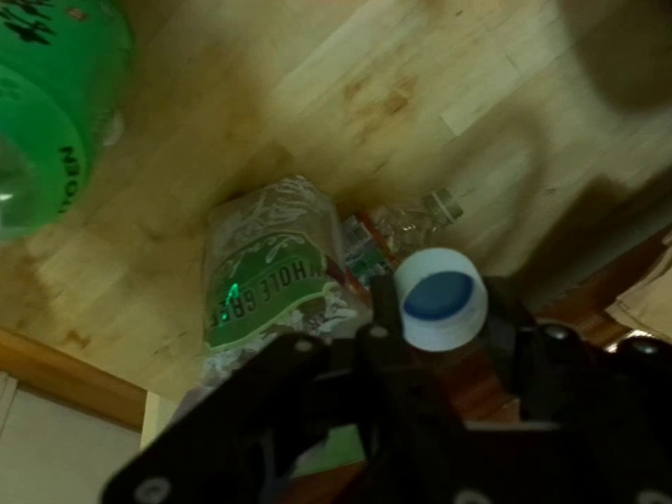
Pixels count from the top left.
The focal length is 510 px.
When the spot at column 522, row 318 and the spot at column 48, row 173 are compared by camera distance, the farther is the spot at column 48, row 173.
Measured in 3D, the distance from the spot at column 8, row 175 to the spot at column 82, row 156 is 1.1 in.
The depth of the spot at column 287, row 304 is 9.9 in.
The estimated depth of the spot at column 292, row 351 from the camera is 4.6 in.
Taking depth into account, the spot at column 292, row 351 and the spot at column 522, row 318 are 2.5 in apart.
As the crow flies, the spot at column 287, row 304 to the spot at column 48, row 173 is 4.8 in.
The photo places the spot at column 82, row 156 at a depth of 7.1 in.
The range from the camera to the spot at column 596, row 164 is 16.3 in.
